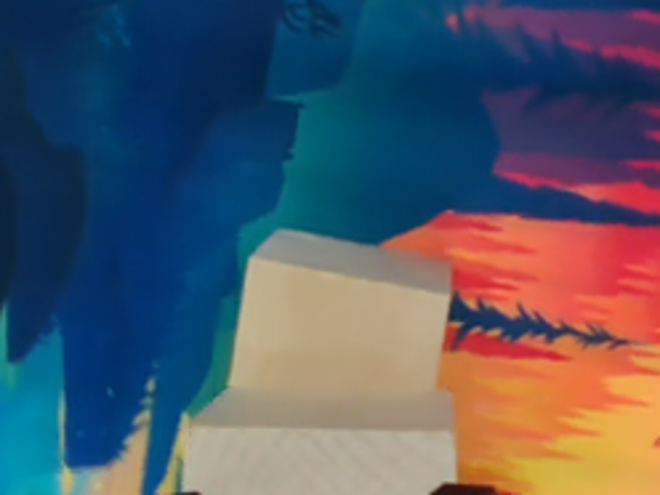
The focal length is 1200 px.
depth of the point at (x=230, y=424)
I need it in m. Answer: 0.276 metres
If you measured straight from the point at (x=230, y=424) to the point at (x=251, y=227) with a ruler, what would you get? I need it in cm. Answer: 13.6 centimetres
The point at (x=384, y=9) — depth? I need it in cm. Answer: 38.7 centimetres
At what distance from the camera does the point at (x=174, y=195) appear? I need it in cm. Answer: 40.4 centimetres
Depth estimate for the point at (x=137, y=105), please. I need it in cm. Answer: 40.0 centimetres
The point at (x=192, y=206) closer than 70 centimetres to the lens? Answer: yes
